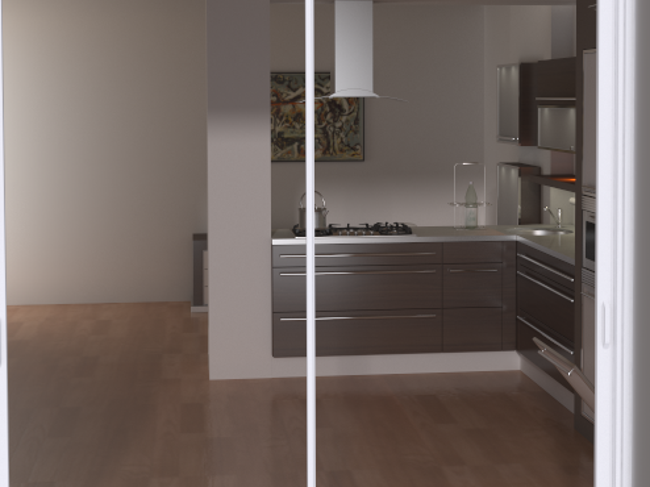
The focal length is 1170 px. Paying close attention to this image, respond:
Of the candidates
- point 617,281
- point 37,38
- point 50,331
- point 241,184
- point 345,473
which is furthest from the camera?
point 37,38

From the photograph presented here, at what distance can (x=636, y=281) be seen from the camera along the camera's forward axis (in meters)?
4.19

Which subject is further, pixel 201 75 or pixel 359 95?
pixel 201 75

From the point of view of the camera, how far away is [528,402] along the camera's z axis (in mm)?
7005

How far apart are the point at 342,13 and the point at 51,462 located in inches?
132

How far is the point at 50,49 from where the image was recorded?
1004cm

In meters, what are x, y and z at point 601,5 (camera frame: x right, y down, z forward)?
(0.99, -0.85, 4.11)

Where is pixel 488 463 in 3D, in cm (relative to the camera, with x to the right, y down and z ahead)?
(80, 108, 585)

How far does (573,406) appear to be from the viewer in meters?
6.75

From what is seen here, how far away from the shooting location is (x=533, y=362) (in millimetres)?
7316

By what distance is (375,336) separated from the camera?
758 cm

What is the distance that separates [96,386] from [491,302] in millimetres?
2574

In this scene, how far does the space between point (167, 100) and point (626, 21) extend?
6.62 metres

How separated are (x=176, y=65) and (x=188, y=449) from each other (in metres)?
4.89

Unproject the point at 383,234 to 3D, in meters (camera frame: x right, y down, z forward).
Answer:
(0.38, -0.06, 7.57)

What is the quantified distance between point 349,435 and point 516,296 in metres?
1.86

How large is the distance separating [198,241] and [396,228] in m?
2.72

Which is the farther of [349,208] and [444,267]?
[349,208]

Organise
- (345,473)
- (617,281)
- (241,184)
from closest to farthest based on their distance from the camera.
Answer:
(617,281)
(345,473)
(241,184)

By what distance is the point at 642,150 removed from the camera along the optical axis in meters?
4.14

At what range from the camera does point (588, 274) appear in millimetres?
6138

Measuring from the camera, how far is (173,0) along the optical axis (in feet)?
33.2
